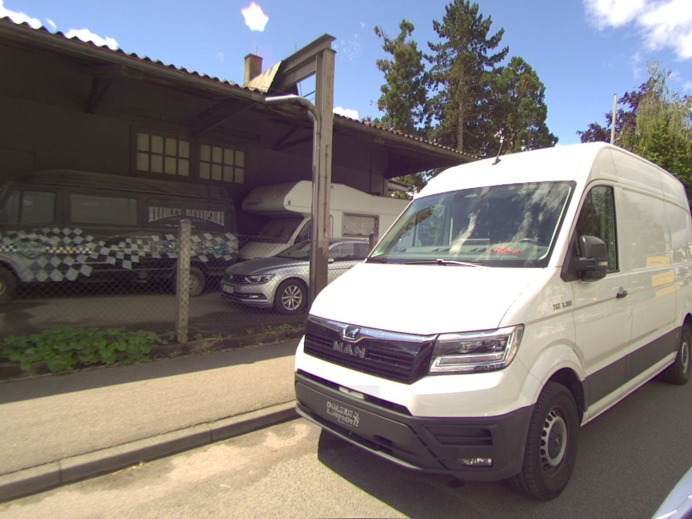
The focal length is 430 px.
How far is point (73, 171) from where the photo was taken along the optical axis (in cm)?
838

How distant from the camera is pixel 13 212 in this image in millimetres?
7683

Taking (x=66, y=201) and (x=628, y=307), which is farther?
(x=66, y=201)

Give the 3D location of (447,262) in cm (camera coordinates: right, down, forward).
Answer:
(76, 2, 314)

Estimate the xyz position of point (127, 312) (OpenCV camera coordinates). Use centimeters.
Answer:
(-371, 87, 749)

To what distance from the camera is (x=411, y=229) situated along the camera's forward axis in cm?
439

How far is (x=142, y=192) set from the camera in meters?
9.02

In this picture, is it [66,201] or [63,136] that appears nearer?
[66,201]

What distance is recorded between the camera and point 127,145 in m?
11.0

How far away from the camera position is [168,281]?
1021 cm

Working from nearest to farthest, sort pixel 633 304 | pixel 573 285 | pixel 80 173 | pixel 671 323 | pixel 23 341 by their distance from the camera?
pixel 573 285 < pixel 633 304 < pixel 671 323 < pixel 23 341 < pixel 80 173

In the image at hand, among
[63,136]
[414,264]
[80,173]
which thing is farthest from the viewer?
[63,136]

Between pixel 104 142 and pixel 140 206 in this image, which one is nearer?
pixel 140 206

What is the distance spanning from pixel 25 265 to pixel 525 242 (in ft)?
27.5

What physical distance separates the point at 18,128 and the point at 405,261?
10.2 meters

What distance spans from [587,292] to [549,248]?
417mm

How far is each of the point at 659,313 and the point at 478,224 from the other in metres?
1.94

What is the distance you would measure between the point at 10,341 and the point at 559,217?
5.74m

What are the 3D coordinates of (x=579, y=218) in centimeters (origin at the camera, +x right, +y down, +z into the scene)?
(197, -33, 353)

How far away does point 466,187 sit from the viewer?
12.8 ft

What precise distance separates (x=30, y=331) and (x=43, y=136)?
599 cm

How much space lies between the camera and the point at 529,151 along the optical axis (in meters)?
3.92

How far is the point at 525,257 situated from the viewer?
300 centimetres
